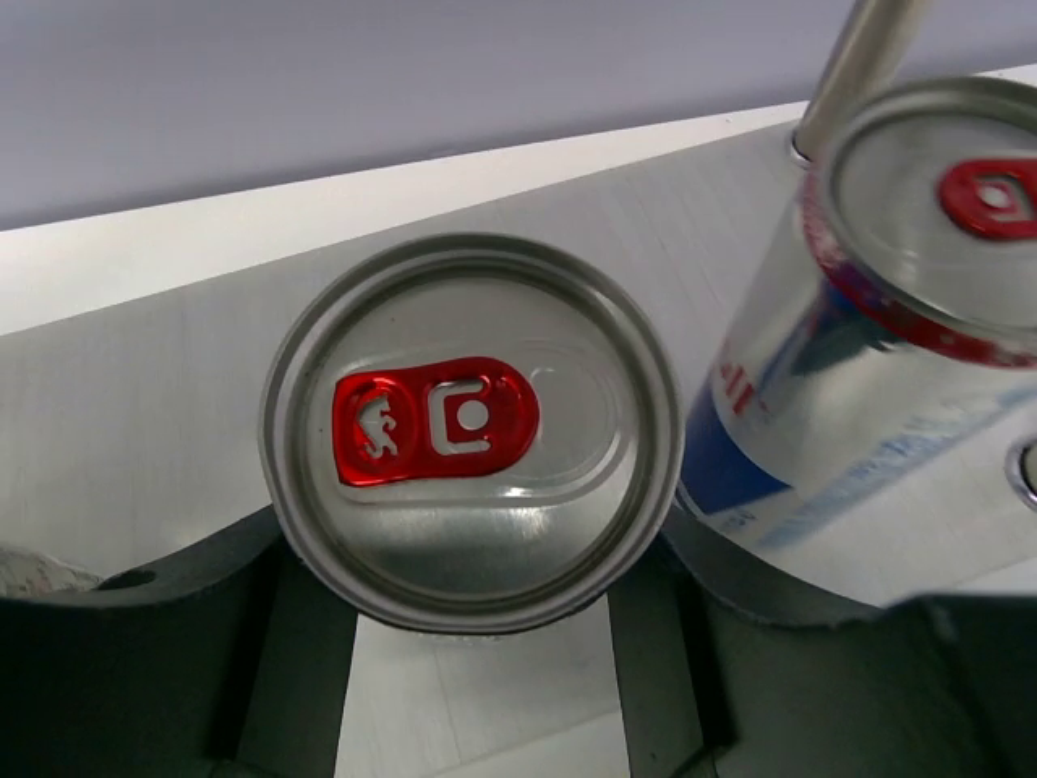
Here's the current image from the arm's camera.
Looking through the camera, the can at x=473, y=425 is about 8 centimetres away.
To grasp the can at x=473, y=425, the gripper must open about 5 centimetres.
